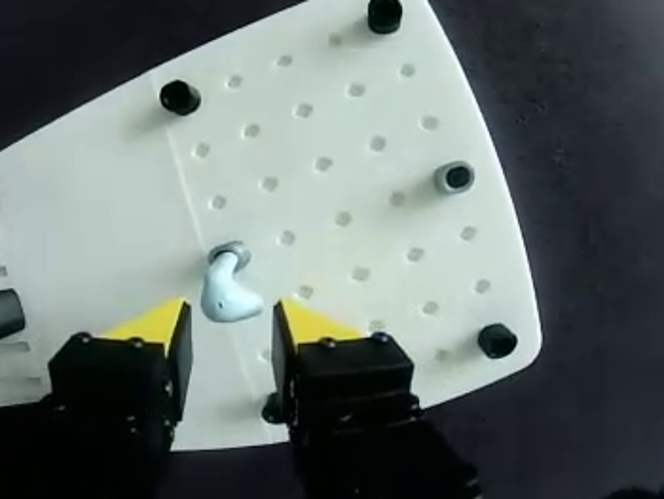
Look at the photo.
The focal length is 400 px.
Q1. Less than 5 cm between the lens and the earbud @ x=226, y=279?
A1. No

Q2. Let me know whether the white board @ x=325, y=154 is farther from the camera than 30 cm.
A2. No

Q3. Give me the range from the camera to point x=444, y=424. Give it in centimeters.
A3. 15.3 cm or so.

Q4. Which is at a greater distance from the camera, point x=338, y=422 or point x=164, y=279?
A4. point x=164, y=279

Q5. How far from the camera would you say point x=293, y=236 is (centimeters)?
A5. That's 14.1 cm.

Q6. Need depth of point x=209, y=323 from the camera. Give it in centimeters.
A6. 14.7 cm, roughly.

